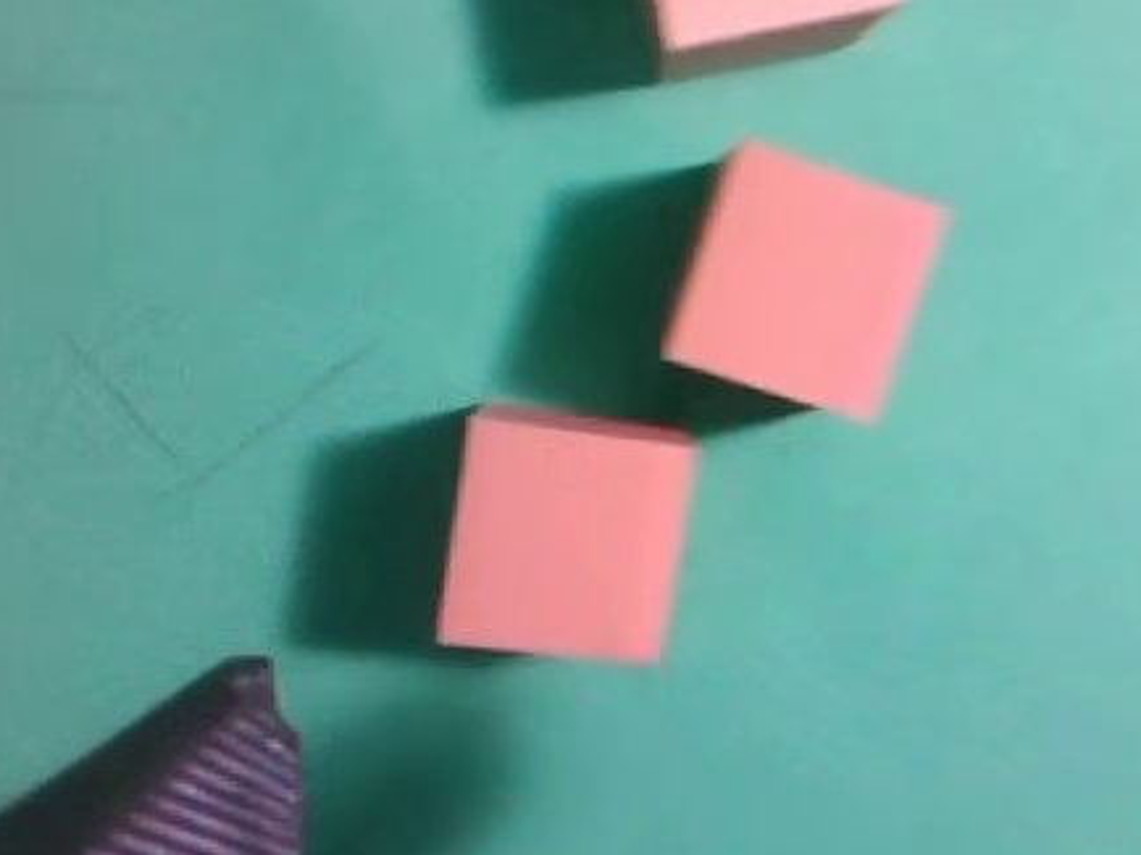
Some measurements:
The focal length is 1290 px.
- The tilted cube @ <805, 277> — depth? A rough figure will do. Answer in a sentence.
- That's 17 cm.
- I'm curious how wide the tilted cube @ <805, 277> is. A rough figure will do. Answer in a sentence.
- It's about 3 cm across.
